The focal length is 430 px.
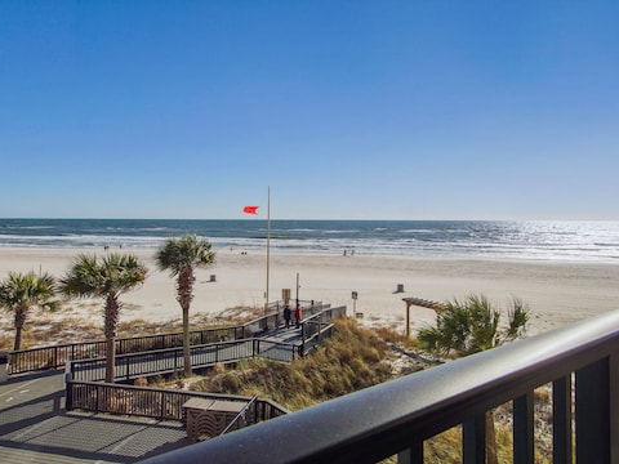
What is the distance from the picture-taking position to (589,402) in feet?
3.00

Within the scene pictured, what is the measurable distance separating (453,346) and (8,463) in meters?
7.60

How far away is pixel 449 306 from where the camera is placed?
27.0 ft

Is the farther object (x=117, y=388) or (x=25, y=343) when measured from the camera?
(x=25, y=343)

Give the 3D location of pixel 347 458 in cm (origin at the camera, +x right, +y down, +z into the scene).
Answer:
(5, 27, 52)

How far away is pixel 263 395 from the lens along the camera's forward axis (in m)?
9.79

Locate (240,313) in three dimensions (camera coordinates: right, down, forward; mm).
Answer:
(-3182, 3819, 20194)

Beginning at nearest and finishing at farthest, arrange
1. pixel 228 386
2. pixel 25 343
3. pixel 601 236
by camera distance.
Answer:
pixel 228 386 < pixel 25 343 < pixel 601 236

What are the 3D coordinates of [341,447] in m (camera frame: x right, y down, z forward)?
(0.04, 0.25, 0.50)

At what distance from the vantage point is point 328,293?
26097mm

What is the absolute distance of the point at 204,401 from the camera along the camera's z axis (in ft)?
25.3

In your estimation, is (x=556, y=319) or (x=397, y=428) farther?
(x=556, y=319)

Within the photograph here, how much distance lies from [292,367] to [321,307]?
7128mm

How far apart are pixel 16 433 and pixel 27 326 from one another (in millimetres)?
11468

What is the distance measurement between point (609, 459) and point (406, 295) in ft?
79.8

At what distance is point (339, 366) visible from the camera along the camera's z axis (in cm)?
1107

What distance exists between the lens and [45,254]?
158ft

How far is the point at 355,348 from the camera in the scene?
1256 centimetres

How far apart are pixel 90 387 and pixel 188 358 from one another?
2787mm

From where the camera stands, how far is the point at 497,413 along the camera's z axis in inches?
339

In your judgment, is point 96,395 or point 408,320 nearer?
point 96,395

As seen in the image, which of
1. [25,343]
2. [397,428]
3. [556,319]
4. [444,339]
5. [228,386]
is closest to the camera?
[397,428]

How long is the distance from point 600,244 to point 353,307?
5465 cm
